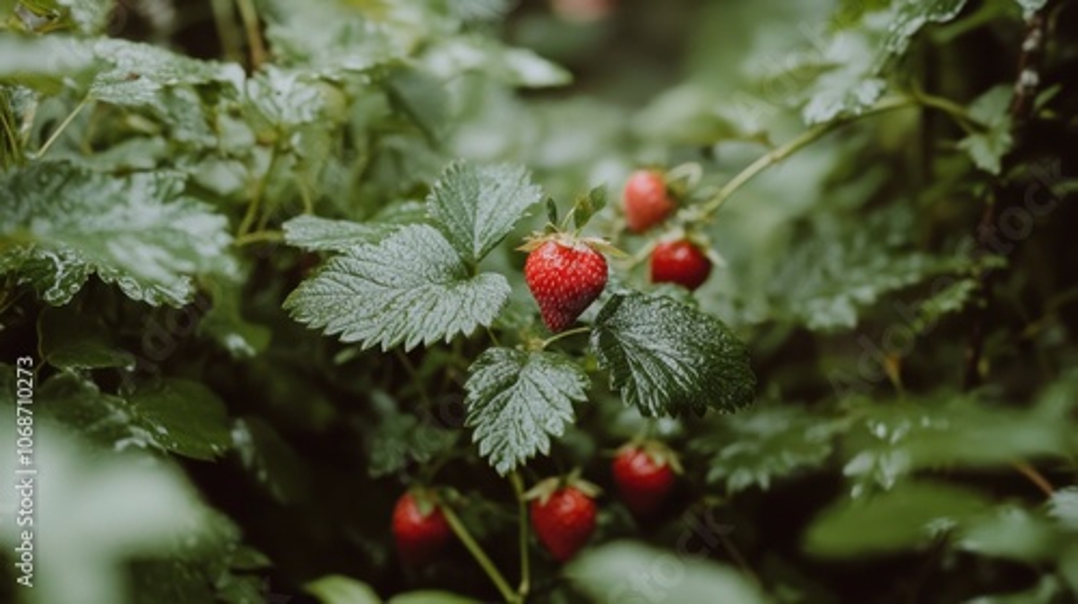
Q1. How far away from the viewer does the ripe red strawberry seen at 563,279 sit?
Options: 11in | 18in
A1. 11in

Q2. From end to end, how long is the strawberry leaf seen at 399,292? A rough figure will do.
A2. 2in

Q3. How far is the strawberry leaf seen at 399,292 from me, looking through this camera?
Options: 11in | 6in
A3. 11in

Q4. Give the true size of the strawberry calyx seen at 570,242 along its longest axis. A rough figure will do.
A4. 1in

